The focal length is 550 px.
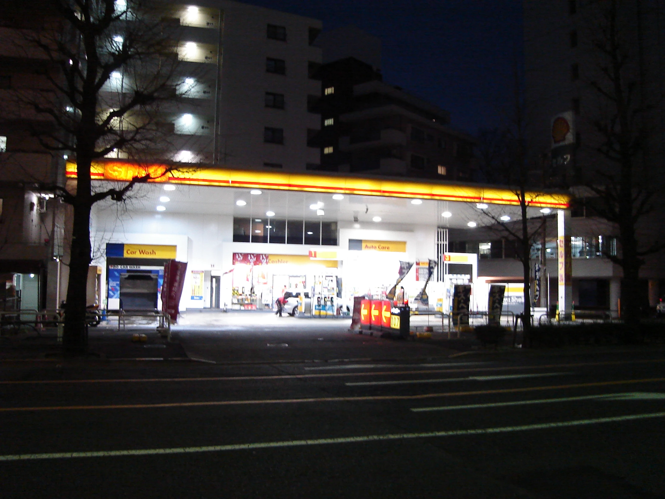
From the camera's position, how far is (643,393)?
990 cm

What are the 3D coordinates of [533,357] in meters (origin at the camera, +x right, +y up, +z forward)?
(5.86, -3.15, 15.91)

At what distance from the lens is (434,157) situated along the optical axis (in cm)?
5484

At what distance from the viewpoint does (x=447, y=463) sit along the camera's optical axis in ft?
19.0

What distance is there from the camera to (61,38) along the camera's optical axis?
52.9 feet

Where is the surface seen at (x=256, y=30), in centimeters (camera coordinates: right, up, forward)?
(-563, 1624, 4056)

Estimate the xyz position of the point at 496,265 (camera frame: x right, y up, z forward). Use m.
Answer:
(15.33, -1.50, 51.03)

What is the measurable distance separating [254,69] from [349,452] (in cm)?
3800

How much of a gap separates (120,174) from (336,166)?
3493 centimetres

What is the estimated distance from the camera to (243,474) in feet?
17.4

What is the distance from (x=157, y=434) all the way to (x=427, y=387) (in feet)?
18.2

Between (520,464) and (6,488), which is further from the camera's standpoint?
(520,464)

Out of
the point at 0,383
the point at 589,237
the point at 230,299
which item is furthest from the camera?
the point at 589,237

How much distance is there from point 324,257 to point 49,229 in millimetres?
13556

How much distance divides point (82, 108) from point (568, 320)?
19919 millimetres

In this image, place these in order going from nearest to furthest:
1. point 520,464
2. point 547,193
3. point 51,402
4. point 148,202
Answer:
1. point 520,464
2. point 51,402
3. point 547,193
4. point 148,202

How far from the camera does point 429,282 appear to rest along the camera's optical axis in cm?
3444

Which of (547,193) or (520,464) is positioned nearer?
(520,464)

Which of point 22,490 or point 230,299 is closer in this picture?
point 22,490

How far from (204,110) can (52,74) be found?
14.7m

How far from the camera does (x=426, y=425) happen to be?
24.3ft

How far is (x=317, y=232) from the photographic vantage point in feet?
117

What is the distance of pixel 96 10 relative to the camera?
1395 centimetres
